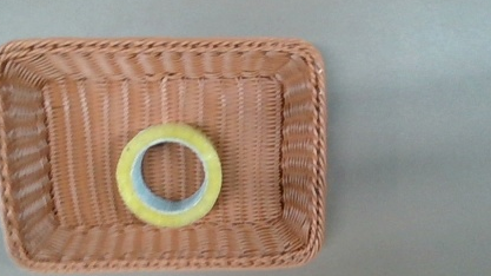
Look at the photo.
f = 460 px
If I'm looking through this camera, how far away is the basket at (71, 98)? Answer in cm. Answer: ~51.9 centimetres
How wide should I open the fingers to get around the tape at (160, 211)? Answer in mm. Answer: ~114 millimetres
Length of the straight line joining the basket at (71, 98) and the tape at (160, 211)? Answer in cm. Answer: ~16.5 centimetres
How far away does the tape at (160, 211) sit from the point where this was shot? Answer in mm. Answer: ~505 millimetres
